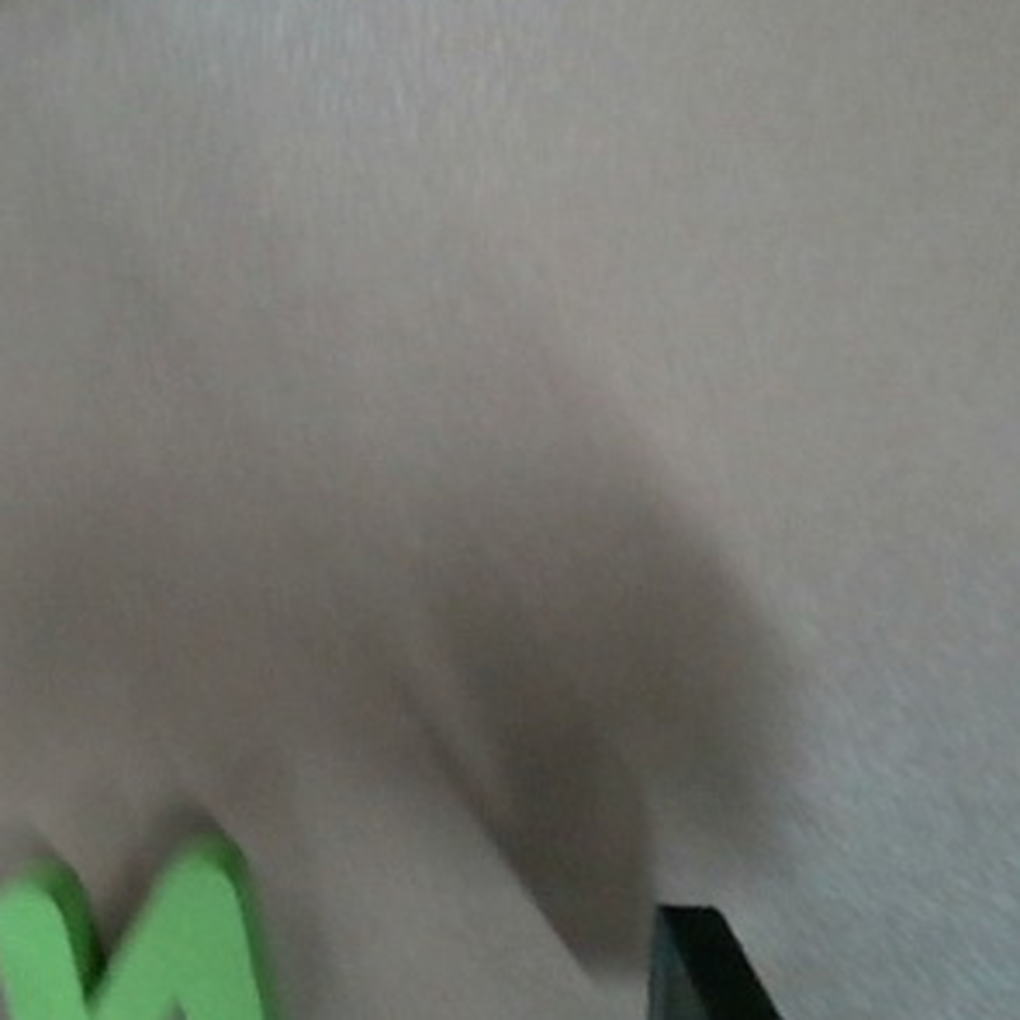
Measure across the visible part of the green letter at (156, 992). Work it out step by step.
True size ≈ 3.1 cm
Edges: (10, 1017), (266, 974)
Size in pixels = sqrt((266 - 10)^2 + (1017 - 974)^2) = 260 px
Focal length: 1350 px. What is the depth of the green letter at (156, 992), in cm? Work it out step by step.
Depth = focal length * true size / size in pixels = 1350 * 3.1 / 260 = 16.1 cm
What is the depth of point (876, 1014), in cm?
15.5
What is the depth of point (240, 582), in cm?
15.6
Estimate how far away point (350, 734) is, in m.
0.157
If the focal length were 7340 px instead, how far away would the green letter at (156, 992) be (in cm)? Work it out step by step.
Depth = focal length * true size / size in pixels = 7340 * 3.1 / 260 = 87.5 cm
